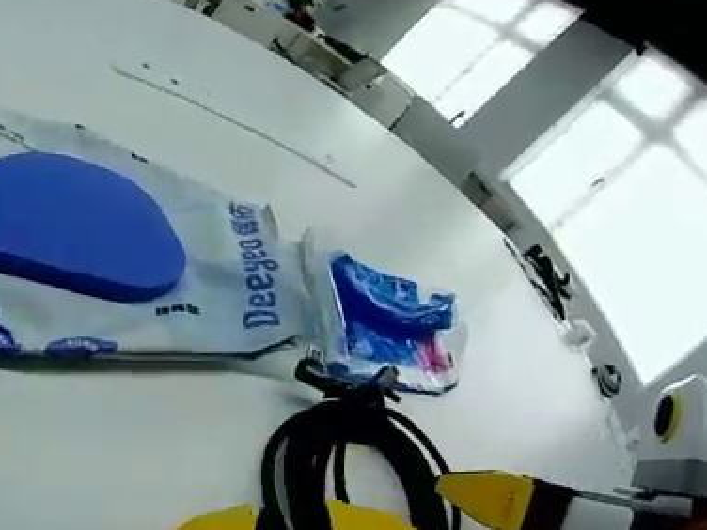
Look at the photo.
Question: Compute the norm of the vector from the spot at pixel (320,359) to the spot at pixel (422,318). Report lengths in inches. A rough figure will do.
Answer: approximately 4in

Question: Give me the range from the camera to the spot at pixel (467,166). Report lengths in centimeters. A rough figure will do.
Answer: approximately 183cm

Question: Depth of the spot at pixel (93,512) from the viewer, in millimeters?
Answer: approximately 80mm

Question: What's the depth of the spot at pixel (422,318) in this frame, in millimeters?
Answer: approximately 276mm

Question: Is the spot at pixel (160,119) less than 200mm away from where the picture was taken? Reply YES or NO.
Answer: NO

